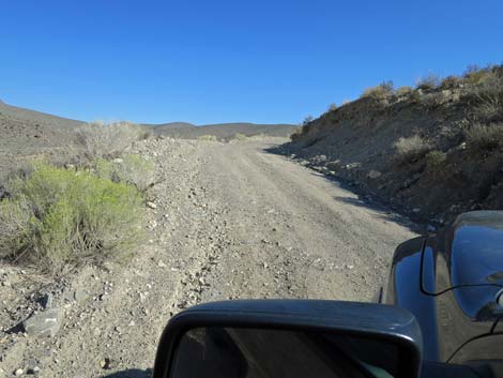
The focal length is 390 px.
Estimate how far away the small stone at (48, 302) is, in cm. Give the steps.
Edges: (47, 293), (47, 309)
True size ≈ 16.2 cm
Size in pixels = 309 - 293 = 16 px
Depth = focal length · true size / size in pixels = 390 · 16.2 / 16 = 394.9 cm
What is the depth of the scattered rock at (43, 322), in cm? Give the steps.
Edges: (22, 325), (63, 314)
True size ≈ 39.9 cm
Size in pixels = √((63 - 22)² + (325 - 314)²) = 42 px
Depth = focal length · true size / size in pixels = 390 · 39.9 / 42 = 370.5 cm
